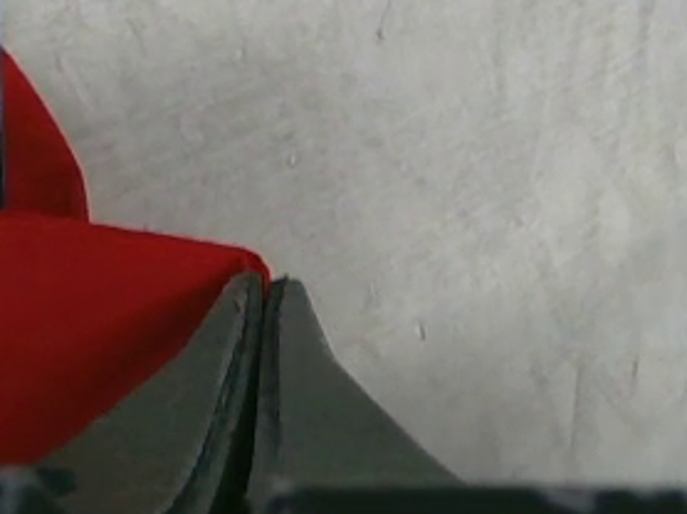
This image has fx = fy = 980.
Input: what depth is the spot at x=285, y=82 at
[cm]
Output: 20.4 cm.
Input: what depth is the spot at x=525, y=129 at
[cm]
Output: 24.2 cm.
Input: what depth is the spot at x=572, y=295 at
[cm]
Output: 25.3 cm.
